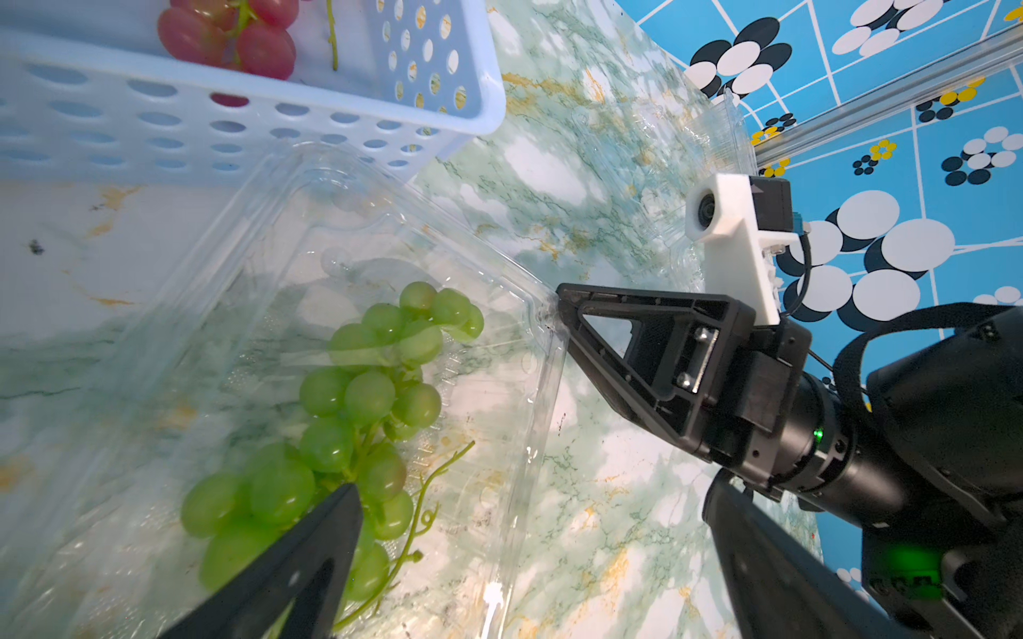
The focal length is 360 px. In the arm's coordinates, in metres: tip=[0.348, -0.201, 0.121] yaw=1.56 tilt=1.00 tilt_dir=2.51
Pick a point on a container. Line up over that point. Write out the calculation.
Container: at (325, 236)
Where the gripper would land: (405, 469)
Gap right in the image ≈ -0.038 m
Gap up in the image ≈ 0.100 m
Image right, in the arm's axes = (cos(yaw), sin(yaw)) = (cos(1.56), sin(1.56)) = (0.011, 1.000)
Image up, in the arm's axes = (-sin(yaw), cos(yaw)) = (-1.000, 0.011)
Move = gap right × image right + gap up × image up = -0.038 × (0.011, 1.000) + 0.100 × (-1.000, 0.011) = (-0.100, -0.037) m
New position = tip + move = (0.348, -0.201) + (-0.100, -0.037) = (0.248, -0.238) m
Distance to move = √((-0.100)² + (-0.037)²) = 0.107 m
Lined up to begin with (within 0.02 m)? 0.107 ≥ 0.02, so no
